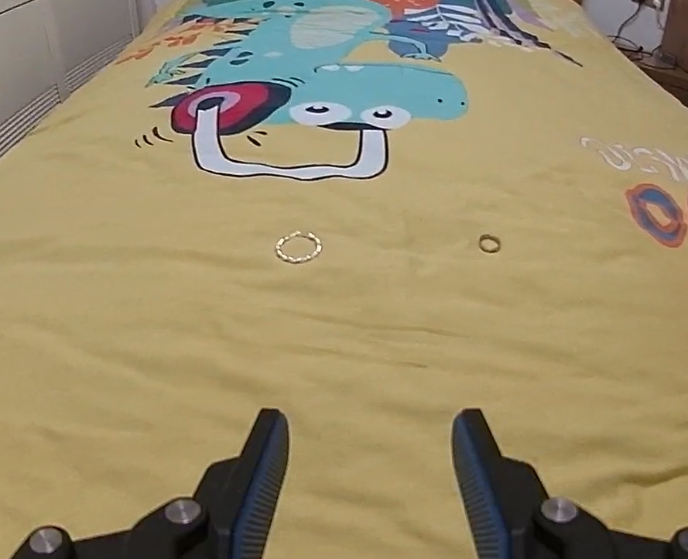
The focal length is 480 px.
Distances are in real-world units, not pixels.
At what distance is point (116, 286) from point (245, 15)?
1042mm

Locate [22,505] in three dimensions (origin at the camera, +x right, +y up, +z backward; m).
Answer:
(-0.226, -0.152, -0.247)

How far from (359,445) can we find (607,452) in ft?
0.54

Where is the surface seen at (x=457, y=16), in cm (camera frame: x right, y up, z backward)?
(30.3, 72.8, -114.3)

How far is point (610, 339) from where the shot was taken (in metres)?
0.33

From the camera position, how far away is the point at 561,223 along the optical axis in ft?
1.44

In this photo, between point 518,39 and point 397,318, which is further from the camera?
point 518,39

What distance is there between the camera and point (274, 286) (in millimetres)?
388

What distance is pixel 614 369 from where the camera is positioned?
313mm

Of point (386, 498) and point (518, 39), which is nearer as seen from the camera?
point (386, 498)

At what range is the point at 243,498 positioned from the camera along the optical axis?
0.269ft

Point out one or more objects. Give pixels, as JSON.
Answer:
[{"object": "small gold ring", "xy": [491, 243]}, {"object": "thin gold bangle", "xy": [299, 247]}]

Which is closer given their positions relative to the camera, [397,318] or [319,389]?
[319,389]

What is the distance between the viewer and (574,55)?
3.259ft

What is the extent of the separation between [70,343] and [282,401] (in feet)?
0.64

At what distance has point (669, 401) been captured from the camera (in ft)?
0.95

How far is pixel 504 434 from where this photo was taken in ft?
0.93

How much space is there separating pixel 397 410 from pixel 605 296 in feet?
0.70
